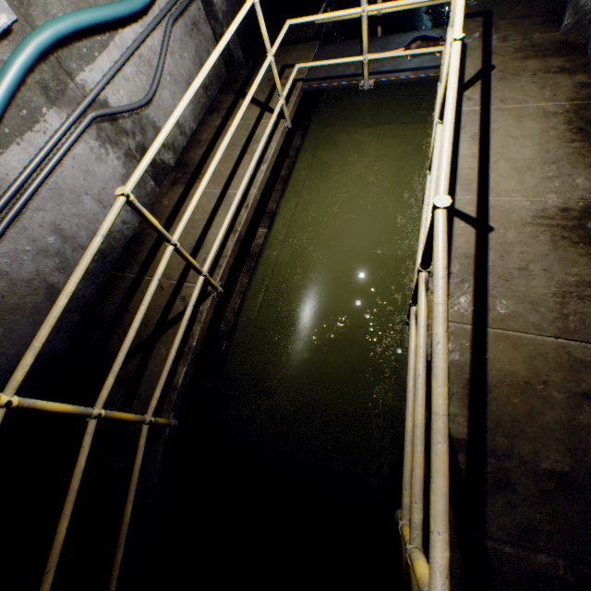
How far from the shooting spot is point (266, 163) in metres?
3.54

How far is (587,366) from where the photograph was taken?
1.89 m

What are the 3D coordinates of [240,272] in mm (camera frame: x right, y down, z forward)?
(-695, -286, 3738)

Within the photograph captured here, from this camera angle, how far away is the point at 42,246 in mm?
2658

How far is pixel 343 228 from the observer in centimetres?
407

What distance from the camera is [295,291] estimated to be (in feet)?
12.5

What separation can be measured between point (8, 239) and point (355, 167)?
419cm

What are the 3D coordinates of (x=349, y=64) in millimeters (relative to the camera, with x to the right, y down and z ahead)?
(753, -3226, 4121)

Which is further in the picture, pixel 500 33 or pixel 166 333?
pixel 500 33

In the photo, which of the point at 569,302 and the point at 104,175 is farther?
the point at 104,175

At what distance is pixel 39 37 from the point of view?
2.30 m

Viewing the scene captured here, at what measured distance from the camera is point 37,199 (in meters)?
2.57

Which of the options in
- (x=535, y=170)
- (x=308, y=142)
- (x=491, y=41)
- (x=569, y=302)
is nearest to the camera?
(x=569, y=302)

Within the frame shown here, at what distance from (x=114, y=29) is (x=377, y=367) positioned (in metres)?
4.38

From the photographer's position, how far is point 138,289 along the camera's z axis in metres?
3.11

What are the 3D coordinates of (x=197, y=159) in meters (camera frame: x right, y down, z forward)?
(-1.30, -1.81, 3.92)

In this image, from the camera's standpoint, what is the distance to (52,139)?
2.54 meters

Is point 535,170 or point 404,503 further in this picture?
point 535,170

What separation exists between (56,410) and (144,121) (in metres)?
3.32

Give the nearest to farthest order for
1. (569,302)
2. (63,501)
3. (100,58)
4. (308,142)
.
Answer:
1. (569,302)
2. (63,501)
3. (100,58)
4. (308,142)

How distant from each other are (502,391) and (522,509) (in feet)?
2.09

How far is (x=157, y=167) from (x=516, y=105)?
13.4 ft

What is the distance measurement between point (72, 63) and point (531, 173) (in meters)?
4.23
